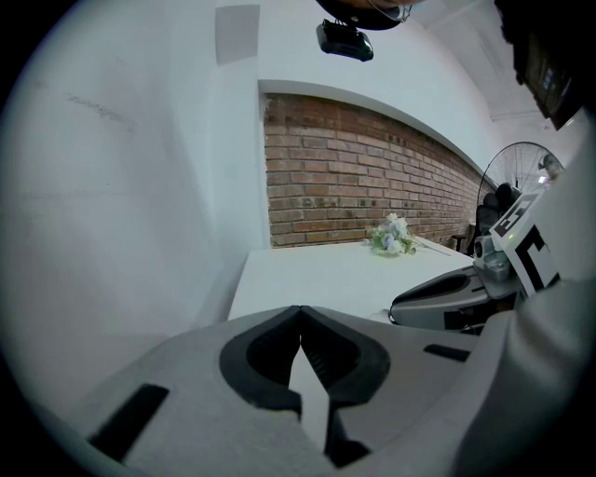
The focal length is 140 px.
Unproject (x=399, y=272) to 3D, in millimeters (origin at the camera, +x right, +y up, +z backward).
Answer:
(259, -91, -314)

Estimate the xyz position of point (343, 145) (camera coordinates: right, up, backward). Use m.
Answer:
(0.228, 0.474, -0.634)

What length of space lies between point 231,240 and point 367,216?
71.7cm

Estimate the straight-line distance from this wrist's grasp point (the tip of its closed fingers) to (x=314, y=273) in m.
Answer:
0.232

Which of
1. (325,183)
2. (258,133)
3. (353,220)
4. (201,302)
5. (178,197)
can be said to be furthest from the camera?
(353,220)

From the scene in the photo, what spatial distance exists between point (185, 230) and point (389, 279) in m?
0.474

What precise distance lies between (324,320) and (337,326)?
0.037ft

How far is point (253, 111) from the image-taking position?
0.352m

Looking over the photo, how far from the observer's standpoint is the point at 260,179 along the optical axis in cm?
49.4

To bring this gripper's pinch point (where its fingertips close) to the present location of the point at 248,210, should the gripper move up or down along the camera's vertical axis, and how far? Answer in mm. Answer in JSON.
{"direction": "up", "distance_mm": 143}

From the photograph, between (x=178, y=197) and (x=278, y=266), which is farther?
(x=278, y=266)

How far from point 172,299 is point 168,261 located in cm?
6.8

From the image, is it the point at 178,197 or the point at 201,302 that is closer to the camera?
the point at 178,197

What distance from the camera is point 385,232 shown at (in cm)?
44.0

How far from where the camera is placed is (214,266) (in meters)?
0.388

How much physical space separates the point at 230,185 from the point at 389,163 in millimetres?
872

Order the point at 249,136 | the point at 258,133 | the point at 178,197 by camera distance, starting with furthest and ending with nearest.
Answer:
the point at 258,133 → the point at 249,136 → the point at 178,197

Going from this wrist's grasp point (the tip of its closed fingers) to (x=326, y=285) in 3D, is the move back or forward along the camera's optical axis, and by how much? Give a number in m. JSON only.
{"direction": "forward", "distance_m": 0.180}

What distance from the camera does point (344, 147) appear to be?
25.10 inches

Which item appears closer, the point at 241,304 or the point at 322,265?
the point at 241,304

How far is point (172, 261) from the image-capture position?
0.204m

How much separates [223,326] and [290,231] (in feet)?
2.092

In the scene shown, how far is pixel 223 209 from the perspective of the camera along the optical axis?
0.418 meters

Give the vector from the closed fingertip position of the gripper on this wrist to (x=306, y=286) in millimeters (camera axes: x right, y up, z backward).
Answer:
(9, -51, -180)

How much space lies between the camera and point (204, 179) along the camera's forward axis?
346 mm

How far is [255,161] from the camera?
404 millimetres

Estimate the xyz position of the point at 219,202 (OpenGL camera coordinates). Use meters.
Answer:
(-0.255, 0.112, -0.409)
